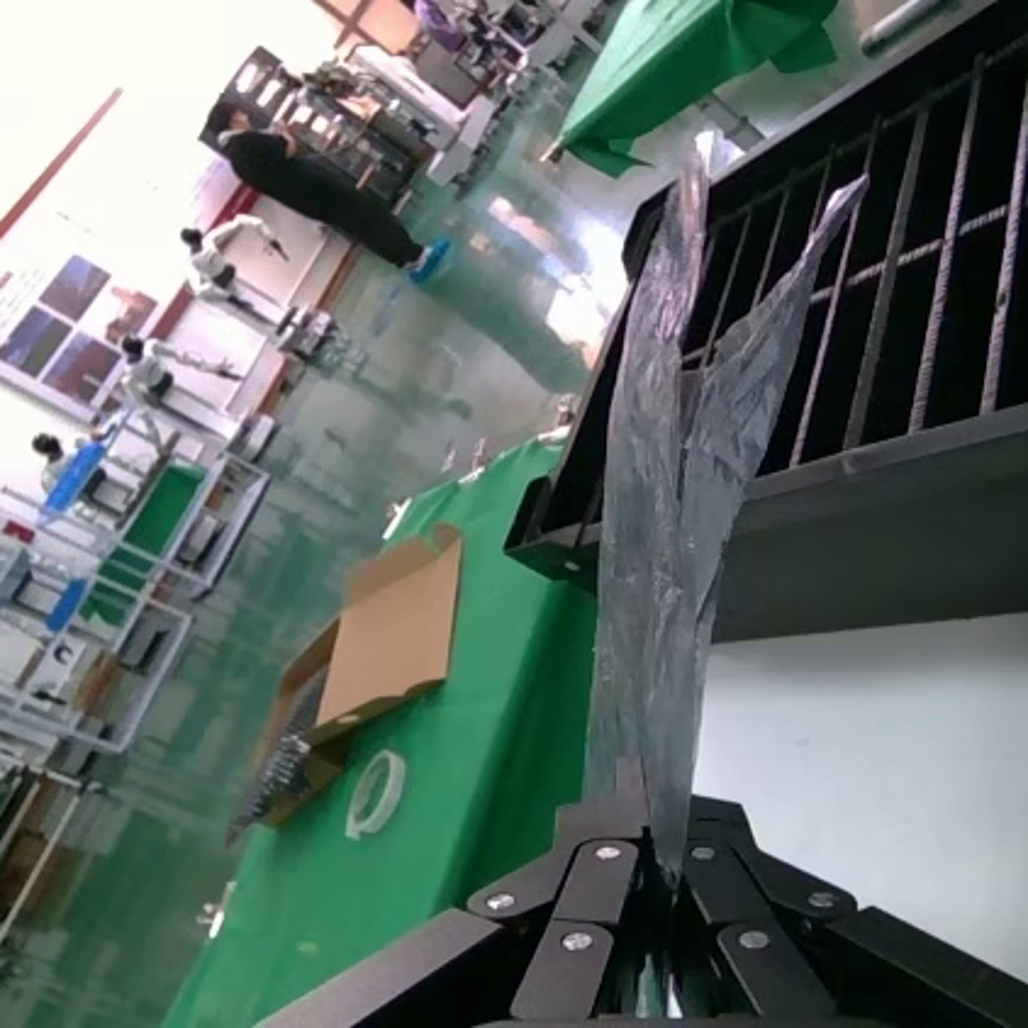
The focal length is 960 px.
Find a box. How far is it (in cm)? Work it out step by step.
Location: (383, 651)
Endpoints: (265, 821), (460, 532)
Apparent size = √((460 − 265)² + (821 − 532)²) = 349 px
Actual size ≈ 43.8 cm
Distance from the camera = focal length × actual size / apparent size = 960 × 43.8 / 349 = 120.5 cm
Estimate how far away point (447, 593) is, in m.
1.16
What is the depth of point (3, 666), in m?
6.00
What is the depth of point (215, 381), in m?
7.24
